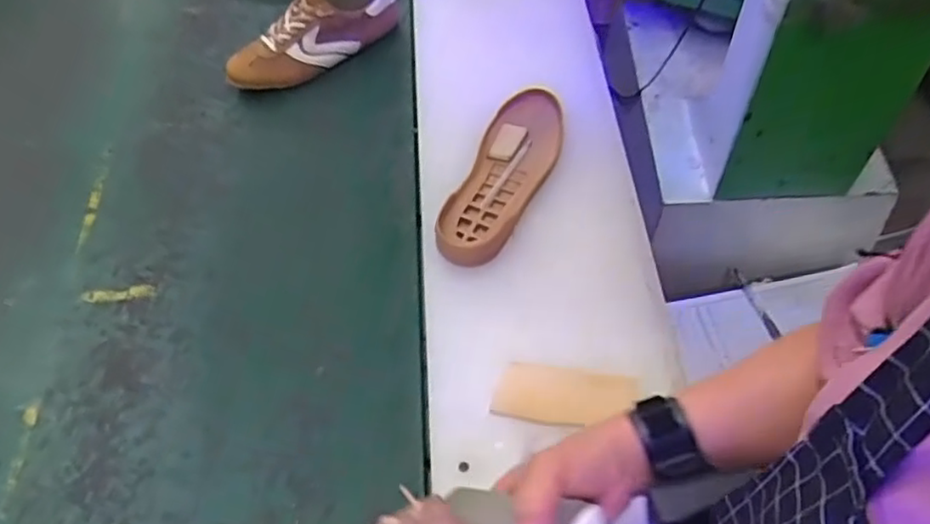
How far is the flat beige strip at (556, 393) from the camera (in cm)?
62.9
